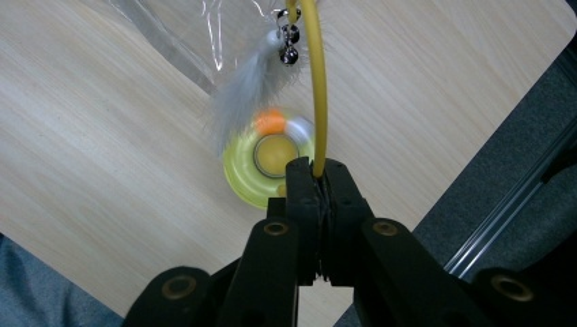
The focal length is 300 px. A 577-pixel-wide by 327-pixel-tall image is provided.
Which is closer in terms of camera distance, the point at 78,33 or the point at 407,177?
the point at 78,33

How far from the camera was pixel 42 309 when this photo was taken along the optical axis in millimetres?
315

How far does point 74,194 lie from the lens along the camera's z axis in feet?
0.959

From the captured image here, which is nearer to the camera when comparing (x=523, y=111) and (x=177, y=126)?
(x=177, y=126)

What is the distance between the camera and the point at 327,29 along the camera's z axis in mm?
319

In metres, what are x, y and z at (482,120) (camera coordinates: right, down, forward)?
(0.234, -0.051, 0.353)

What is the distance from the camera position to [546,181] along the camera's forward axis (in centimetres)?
114.3

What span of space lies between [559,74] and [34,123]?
1542 millimetres

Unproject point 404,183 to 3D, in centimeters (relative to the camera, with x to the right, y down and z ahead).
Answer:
(13.6, 2.3, 34.4)

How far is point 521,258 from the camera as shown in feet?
3.851

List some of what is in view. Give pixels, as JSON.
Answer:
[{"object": "clear pouch", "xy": [169, 34]}, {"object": "grey feather", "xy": [245, 82]}, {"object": "thin yellow wire", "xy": [316, 82]}]

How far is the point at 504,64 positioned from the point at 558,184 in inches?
45.30

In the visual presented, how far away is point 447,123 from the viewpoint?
346 mm

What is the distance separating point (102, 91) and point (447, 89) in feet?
1.222

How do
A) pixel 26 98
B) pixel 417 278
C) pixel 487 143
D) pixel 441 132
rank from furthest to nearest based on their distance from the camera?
pixel 487 143 > pixel 441 132 > pixel 26 98 > pixel 417 278

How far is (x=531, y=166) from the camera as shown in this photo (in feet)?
3.712

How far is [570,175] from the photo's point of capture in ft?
3.780

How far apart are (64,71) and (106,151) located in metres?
0.086
